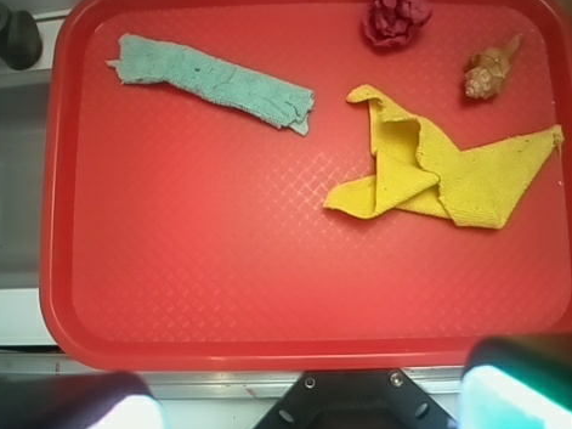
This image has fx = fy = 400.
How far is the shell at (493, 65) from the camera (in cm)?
29.5
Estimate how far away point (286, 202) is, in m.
0.296
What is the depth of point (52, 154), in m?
0.288
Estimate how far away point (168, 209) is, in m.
0.294
